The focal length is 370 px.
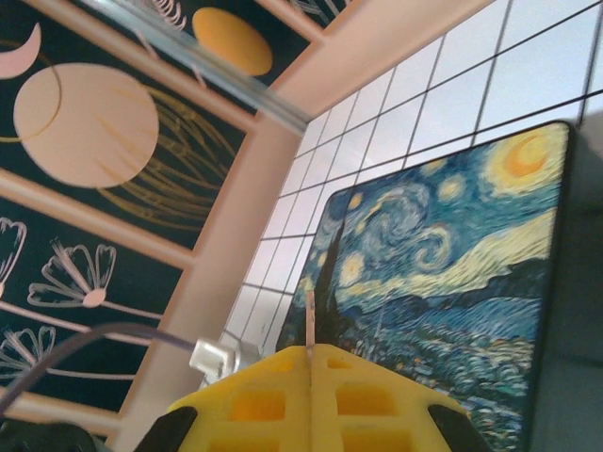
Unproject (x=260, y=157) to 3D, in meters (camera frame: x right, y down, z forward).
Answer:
(-0.097, -0.173, 0.890)

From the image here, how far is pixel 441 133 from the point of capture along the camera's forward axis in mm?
425

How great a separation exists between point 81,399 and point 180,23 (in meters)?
0.778

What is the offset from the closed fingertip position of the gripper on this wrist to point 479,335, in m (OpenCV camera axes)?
(0.087, 0.018, 0.091)

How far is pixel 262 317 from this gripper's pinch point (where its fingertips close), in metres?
0.546

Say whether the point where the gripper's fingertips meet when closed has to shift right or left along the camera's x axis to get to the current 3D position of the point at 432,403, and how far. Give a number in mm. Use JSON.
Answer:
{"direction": "right", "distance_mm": 20}

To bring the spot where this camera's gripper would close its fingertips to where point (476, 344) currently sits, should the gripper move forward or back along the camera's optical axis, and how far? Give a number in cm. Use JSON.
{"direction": "forward", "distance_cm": 9.0}

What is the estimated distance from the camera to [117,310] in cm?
73.7

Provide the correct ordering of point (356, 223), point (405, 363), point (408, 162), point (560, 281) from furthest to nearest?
point (408, 162), point (356, 223), point (405, 363), point (560, 281)

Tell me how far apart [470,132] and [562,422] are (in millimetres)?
296

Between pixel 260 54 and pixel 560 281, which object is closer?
pixel 560 281

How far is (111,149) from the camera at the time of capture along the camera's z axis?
0.751 m

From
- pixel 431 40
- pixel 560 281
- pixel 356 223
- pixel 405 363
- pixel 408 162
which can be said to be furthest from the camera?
pixel 431 40

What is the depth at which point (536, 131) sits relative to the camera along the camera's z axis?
0.683ft

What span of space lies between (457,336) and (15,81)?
850 mm

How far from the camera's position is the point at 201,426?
59mm

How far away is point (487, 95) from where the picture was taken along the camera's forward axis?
386mm

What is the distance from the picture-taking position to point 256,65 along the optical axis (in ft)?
2.664

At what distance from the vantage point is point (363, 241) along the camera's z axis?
30.8 cm

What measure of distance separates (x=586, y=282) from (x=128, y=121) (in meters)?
0.810

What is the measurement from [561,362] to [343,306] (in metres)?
0.153

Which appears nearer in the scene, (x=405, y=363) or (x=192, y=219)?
(x=405, y=363)

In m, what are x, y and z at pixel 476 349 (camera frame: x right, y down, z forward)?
(0.086, 0.059, 0.182)

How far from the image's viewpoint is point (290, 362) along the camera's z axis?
0.266ft

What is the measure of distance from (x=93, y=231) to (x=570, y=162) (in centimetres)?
76.8

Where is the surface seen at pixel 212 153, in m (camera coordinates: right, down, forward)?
(-0.201, -0.172, 0.843)

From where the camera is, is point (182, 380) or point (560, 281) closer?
point (560, 281)
